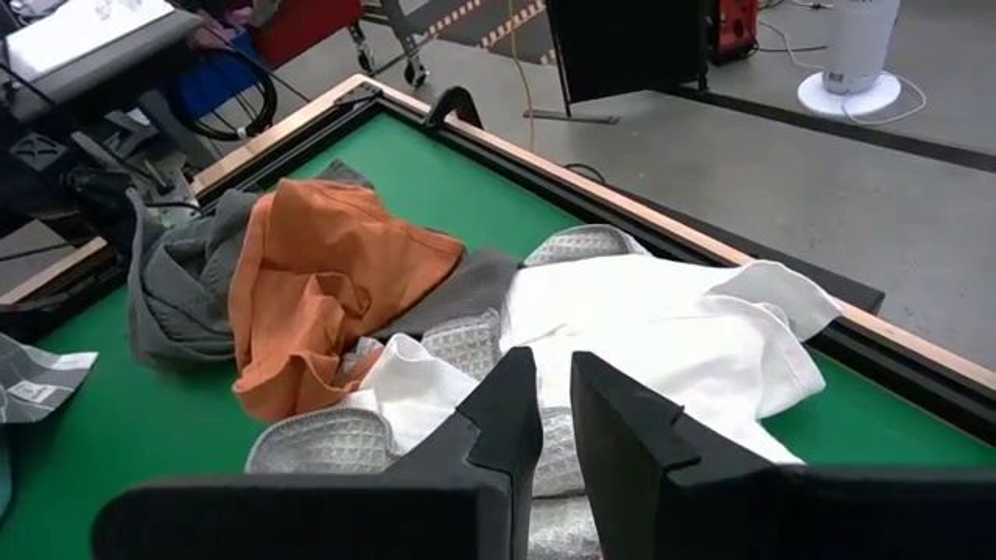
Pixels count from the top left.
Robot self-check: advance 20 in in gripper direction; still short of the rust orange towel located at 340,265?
No
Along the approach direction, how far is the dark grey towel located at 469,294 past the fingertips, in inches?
9.9 in
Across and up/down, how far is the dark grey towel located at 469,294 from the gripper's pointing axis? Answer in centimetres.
3.8 cm to the left, 8.1 cm down
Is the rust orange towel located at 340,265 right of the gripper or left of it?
Left
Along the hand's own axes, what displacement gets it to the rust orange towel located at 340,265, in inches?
5.6 in to the left, 2.7 in down, 11.2 in forward
